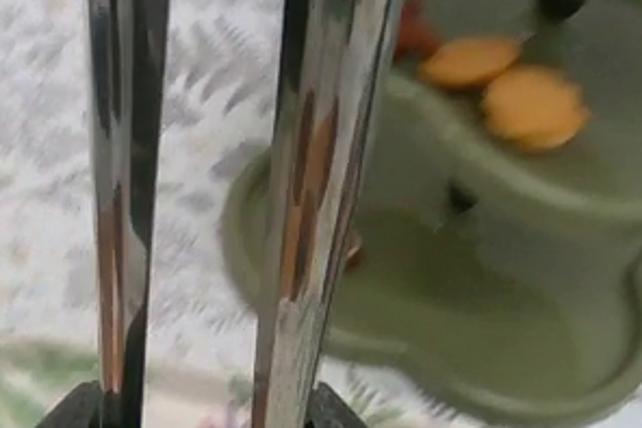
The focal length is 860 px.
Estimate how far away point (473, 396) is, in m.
0.43
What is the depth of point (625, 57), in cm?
39.8
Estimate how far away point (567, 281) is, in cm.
48.9
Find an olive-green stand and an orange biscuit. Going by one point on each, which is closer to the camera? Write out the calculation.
Olive-green stand: pixel (502, 283), depth: about 48.5 cm
Orange biscuit: pixel (467, 61), depth: about 36.5 cm
Depths: 36.5 < 48.5
Closer to the camera: orange biscuit
